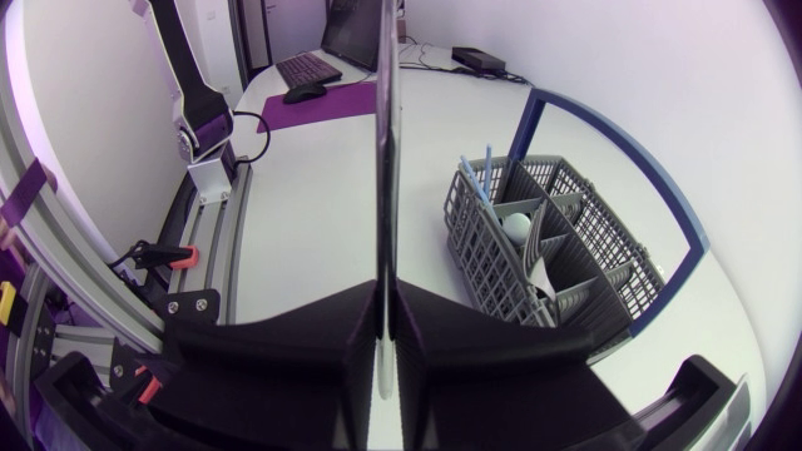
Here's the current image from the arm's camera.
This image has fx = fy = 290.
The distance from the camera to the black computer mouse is 703 mm.
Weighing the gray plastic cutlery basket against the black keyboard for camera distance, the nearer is the gray plastic cutlery basket.
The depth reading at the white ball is 260 mm.
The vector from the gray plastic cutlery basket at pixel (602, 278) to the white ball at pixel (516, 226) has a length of 102 mm.
